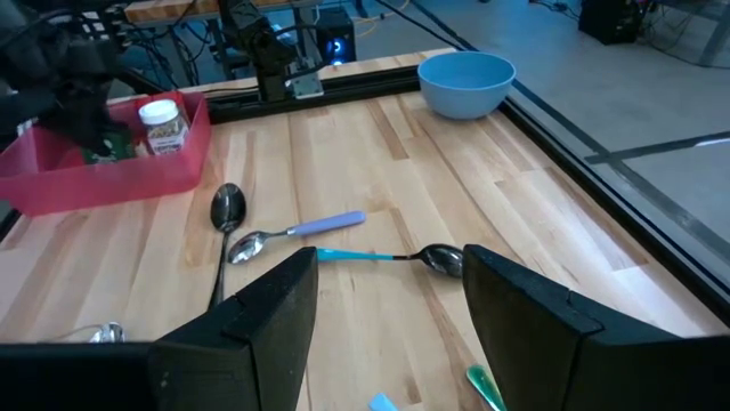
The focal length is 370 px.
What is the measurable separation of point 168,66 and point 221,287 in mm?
1539

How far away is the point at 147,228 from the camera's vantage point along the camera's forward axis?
46.2cm

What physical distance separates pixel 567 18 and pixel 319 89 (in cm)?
388.1

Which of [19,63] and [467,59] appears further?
[467,59]

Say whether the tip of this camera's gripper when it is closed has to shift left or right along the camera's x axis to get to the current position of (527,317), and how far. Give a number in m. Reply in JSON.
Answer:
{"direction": "right", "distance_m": 0.024}

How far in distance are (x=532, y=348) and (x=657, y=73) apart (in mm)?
3333

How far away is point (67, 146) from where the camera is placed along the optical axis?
0.605 meters

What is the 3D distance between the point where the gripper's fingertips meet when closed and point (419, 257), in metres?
0.278

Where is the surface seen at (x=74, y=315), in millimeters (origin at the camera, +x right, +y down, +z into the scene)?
(-291, 113, 372)

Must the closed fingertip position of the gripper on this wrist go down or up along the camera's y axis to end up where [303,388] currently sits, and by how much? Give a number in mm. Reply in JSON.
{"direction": "down", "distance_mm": 133}

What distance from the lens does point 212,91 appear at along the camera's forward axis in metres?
0.714

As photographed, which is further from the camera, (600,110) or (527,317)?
(600,110)

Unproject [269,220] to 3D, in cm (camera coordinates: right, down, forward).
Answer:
(-11.4, 2.1, 45.7)

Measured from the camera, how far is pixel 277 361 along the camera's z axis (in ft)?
0.233

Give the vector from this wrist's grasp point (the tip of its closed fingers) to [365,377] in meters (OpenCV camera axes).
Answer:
(-0.008, 0.125, 0.198)

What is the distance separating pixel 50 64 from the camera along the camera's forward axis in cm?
42.1

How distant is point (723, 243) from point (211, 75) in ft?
8.756

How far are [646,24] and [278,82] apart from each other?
11.794ft

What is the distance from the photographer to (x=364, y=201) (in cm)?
47.3

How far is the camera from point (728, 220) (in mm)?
1528

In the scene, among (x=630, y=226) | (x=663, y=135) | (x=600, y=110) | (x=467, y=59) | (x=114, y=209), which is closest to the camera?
(x=630, y=226)

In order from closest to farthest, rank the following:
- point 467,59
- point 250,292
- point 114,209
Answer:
point 250,292, point 114,209, point 467,59

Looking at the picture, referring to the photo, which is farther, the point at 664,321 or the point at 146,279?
the point at 146,279

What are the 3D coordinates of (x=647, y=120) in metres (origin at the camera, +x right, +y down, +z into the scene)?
(1.654, -0.481, 2.142)

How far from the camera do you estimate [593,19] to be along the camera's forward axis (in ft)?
10.148

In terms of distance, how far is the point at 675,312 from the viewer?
0.327m

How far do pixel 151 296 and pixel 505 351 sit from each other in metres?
0.394
